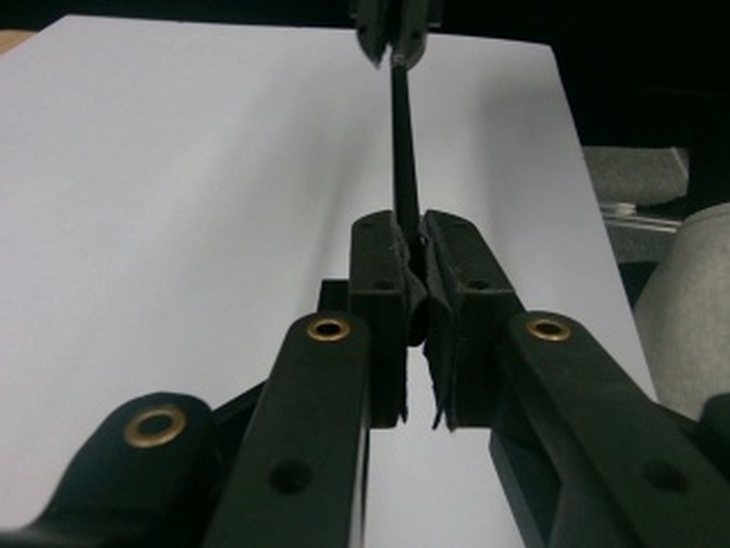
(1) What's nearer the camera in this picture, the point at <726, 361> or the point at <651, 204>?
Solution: The point at <726, 361>.
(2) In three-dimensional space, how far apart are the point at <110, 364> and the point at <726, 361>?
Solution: 0.29 m.
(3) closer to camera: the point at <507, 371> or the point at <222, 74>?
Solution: The point at <507, 371>.
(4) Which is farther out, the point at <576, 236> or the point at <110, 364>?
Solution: The point at <576, 236>.
